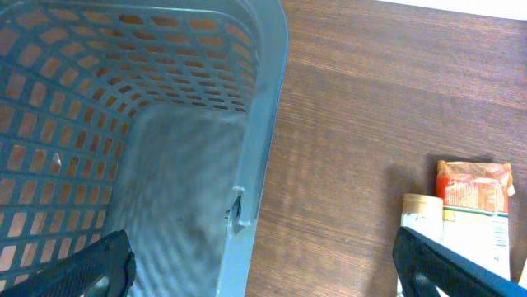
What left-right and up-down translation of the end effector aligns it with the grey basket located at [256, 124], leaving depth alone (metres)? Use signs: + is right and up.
-0.004, 0.019

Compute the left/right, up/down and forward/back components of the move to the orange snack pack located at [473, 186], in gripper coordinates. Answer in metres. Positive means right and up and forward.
0.285, -0.132, 0.232

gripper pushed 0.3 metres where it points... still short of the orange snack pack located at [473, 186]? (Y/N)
N

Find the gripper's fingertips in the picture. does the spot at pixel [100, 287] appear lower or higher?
lower

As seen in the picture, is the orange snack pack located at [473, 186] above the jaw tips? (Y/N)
Y

